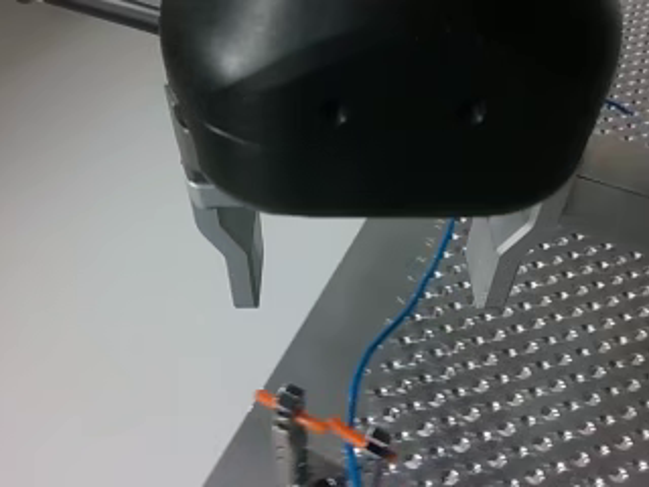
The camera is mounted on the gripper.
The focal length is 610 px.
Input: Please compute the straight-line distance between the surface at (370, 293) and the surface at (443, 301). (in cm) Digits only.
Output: 4.8
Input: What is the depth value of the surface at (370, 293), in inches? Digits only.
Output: 15.9
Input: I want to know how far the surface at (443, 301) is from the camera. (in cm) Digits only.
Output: 40.0
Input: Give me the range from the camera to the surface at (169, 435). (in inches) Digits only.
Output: 13.1
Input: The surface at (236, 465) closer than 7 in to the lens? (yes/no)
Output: No.
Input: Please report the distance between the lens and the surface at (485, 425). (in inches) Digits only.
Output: 13.4
